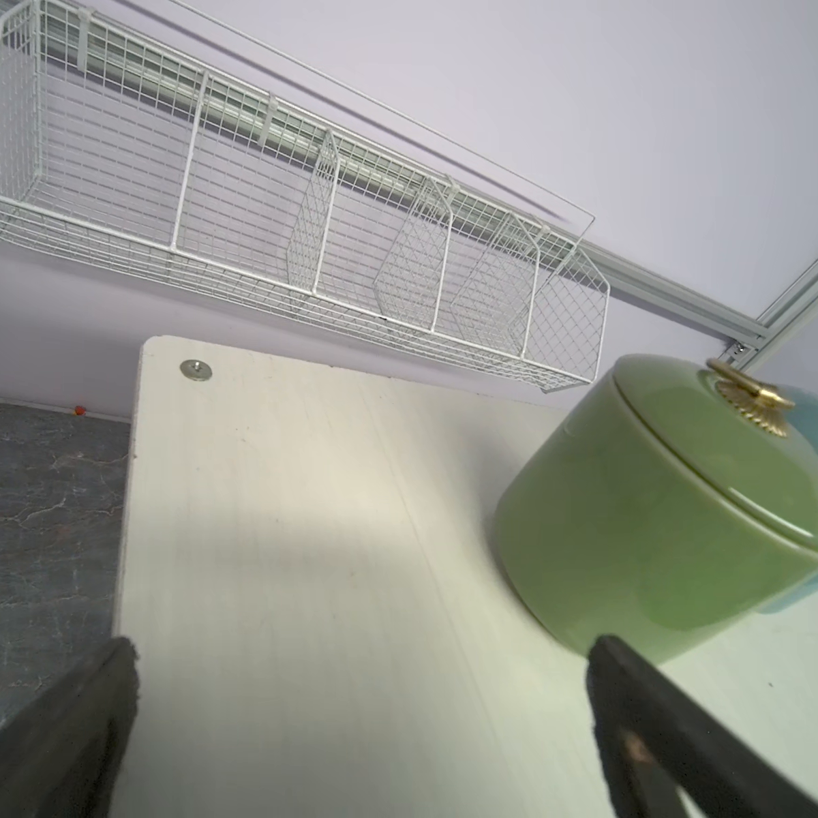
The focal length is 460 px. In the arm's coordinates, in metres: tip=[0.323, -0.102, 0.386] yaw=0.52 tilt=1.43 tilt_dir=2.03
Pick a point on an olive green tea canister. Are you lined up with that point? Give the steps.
Olive green tea canister: pixel (675, 509)
Spot straight below the gripper: (304, 723)
Offset right in the image ≈ 0.081 m
Offset up in the image ≈ 0.039 m
Image right, in the arm's axes = (cos(yaw), sin(yaw)) = (cos(0.52), sin(0.52)) = (0.868, 0.497)
Image up, in the arm's axes = (-sin(yaw), cos(yaw)) = (-0.497, 0.868)
Move = offset right × image right + offset up × image up = 0.081 × (0.868, 0.497) + 0.039 × (-0.497, 0.868) = (0.051, 0.074) m
Target = tip + move = (0.323, -0.102) + (0.051, 0.074) = (0.374, -0.028) m
Length of the move = √(0.051² + 0.074²) = 0.090 m
Lined up (within 0.02 m)? 0.090 ≥ 0.02, so no
